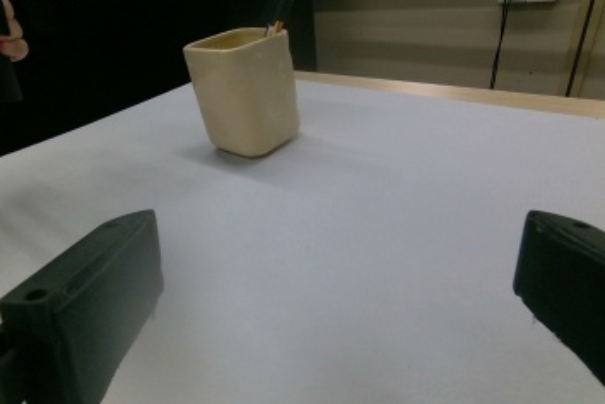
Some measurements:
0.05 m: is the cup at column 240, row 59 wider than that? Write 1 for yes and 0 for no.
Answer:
1
